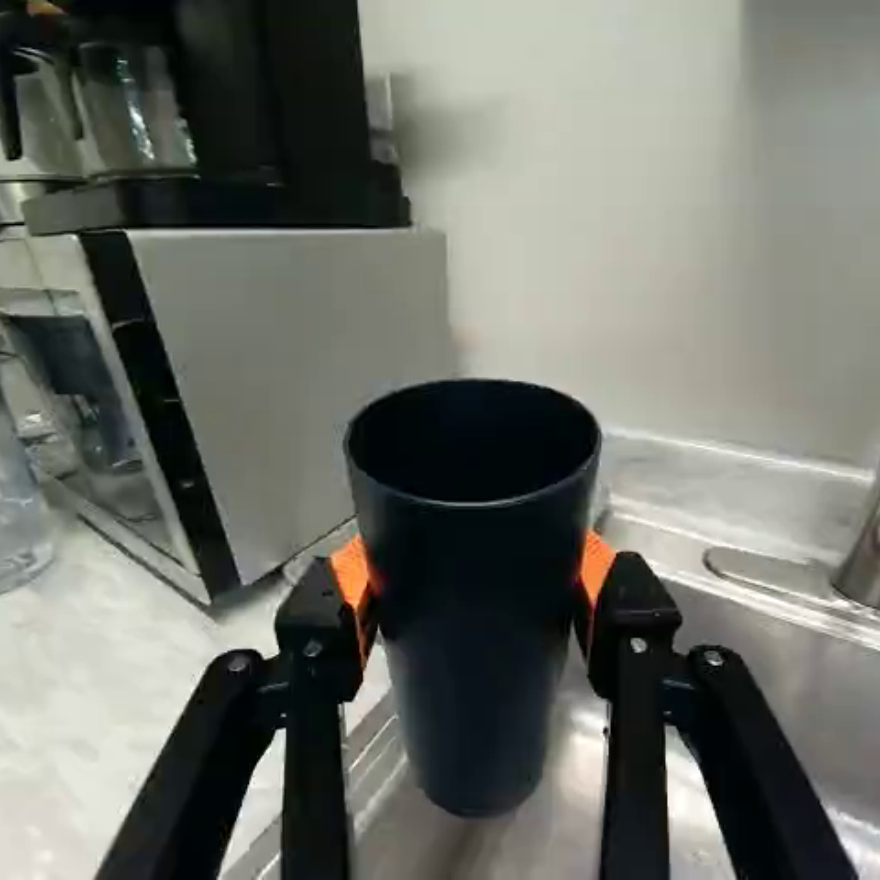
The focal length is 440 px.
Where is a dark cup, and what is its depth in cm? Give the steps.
Location: (473, 472)
Endpoints: (419, 782), (482, 380)
Size in the image = √((482 - 419)² + (782 - 380)²) = 407 px
True size ≈ 16.4 cm
Depth = focal length · true size / size in the image = 440 · 16.4 / 407 = 17.7 cm
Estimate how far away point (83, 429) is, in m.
0.47
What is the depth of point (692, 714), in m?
0.11
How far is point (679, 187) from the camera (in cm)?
44.2
